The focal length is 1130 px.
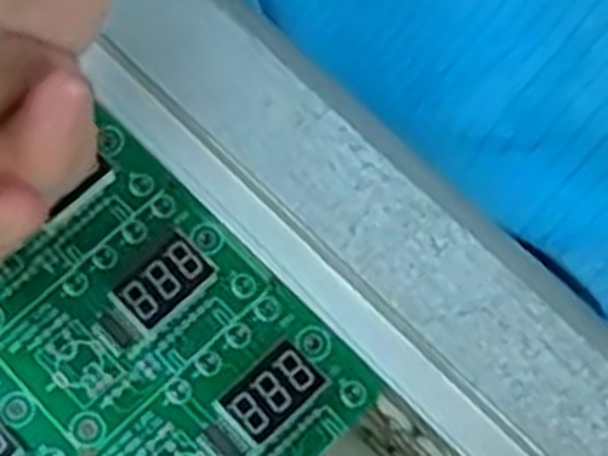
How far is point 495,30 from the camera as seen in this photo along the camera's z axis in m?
0.289

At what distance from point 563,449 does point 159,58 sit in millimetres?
135

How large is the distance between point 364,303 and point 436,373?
2.3 cm

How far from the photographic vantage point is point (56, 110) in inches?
8.53

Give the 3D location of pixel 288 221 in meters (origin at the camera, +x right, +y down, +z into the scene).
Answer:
(-0.004, -0.002, 0.281)

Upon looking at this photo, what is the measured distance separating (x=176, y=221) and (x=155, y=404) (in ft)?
0.156

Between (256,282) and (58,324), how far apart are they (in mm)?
51

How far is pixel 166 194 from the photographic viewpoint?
28.9 cm

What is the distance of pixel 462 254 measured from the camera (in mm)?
282

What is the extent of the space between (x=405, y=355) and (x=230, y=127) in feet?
0.232

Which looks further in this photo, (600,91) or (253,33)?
(253,33)

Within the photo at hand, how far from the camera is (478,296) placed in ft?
0.916

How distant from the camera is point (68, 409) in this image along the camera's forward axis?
0.268 meters

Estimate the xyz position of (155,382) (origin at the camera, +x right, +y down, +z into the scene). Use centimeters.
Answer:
(-3.6, 3.7, 27.3)

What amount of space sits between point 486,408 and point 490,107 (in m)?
0.076

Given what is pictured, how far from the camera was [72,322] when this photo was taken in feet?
0.902

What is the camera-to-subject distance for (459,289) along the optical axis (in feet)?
0.916

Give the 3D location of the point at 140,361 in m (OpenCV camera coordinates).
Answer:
(-0.040, 0.033, 0.275)

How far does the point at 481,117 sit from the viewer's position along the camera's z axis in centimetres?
29.8
